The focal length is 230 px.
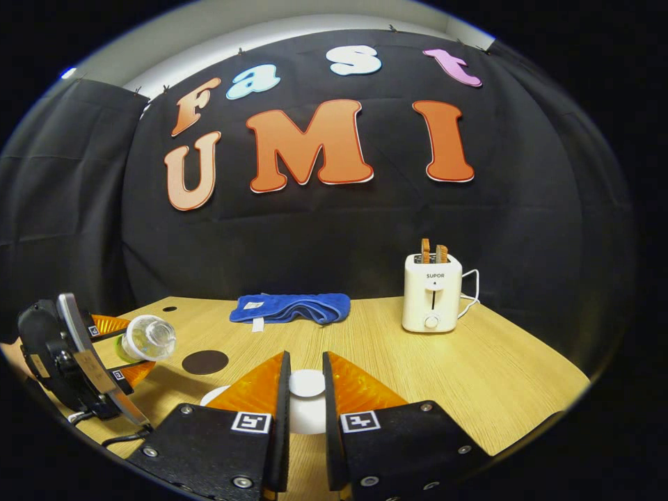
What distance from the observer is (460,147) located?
0.493 m

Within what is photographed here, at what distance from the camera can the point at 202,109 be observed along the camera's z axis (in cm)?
61.2

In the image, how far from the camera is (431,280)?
392mm

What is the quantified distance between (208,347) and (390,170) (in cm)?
67.4

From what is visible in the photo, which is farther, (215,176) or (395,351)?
(215,176)

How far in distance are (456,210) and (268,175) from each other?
55.8cm

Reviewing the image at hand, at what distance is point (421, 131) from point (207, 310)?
90.5 centimetres

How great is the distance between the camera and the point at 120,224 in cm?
65.8

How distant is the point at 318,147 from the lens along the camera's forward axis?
0.579 m

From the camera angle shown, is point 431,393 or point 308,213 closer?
point 431,393

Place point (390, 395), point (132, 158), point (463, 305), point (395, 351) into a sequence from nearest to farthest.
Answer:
point (390, 395) → point (395, 351) → point (463, 305) → point (132, 158)

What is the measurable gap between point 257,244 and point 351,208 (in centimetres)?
31.3

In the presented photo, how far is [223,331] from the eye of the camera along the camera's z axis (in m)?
0.478

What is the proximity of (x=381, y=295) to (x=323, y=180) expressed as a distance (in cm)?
41.8

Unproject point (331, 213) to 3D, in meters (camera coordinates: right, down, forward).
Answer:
(-0.005, -0.116, 0.615)

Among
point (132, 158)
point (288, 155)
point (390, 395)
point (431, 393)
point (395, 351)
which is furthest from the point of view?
point (132, 158)

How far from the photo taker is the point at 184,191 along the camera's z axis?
658 mm

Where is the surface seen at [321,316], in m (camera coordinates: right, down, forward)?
(-0.027, 0.186, 0.531)

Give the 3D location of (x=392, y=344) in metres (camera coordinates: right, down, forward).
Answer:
(0.122, 0.210, 0.396)

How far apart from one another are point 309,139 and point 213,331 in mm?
662

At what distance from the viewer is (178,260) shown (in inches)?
27.41

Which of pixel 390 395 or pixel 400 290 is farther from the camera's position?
pixel 400 290

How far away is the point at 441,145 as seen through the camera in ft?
1.653
